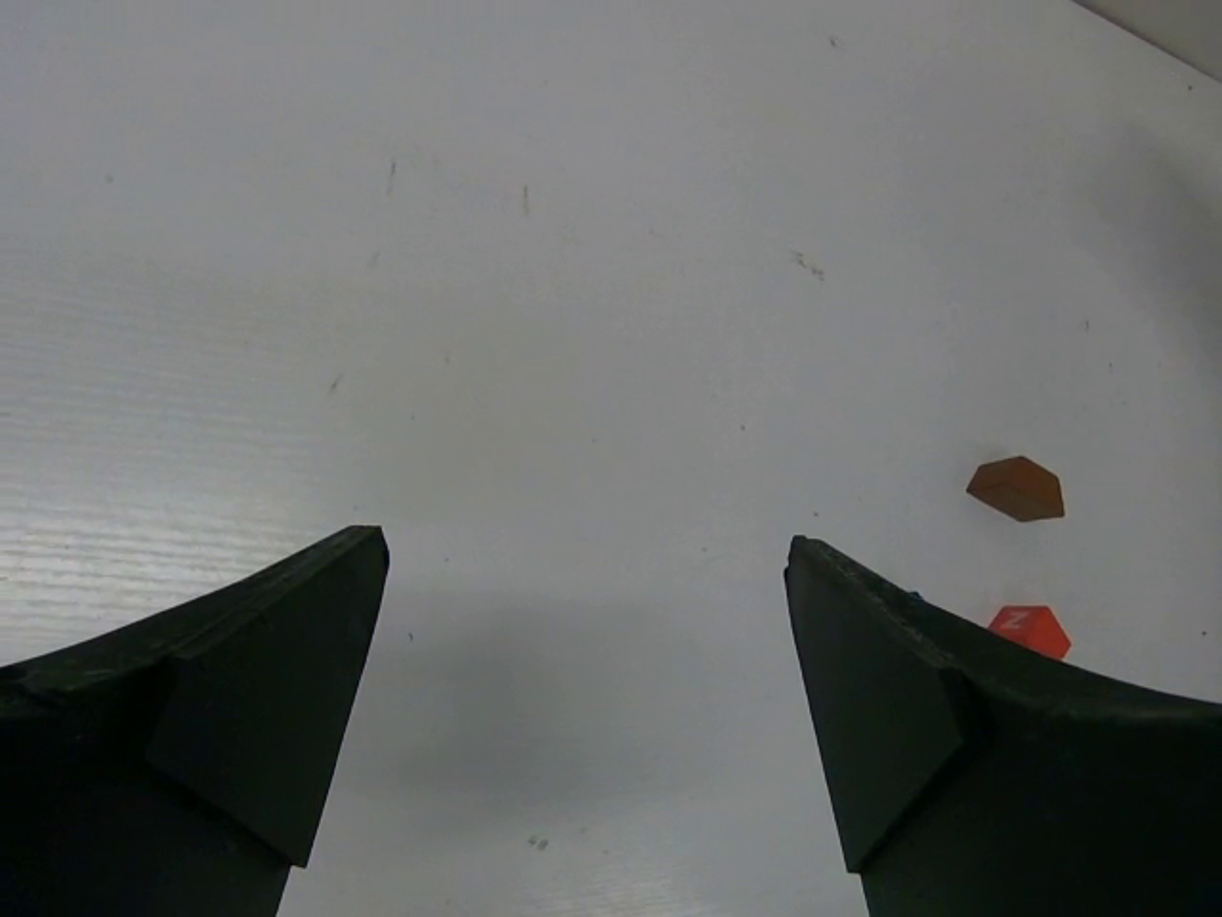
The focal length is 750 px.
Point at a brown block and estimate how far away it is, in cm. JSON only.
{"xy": [1020, 488], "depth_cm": 44.4}
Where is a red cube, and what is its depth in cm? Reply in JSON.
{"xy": [1028, 625], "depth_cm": 43.2}
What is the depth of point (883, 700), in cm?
9.6
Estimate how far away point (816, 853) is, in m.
0.374
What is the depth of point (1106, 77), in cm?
62.7
